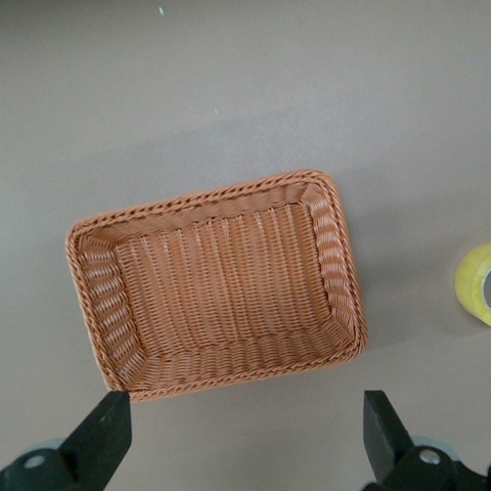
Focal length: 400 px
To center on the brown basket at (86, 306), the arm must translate left.
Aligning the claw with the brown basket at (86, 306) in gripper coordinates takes 8.8 inches to the left and 1.5 inches down.
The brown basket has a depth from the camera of 19.4 inches.
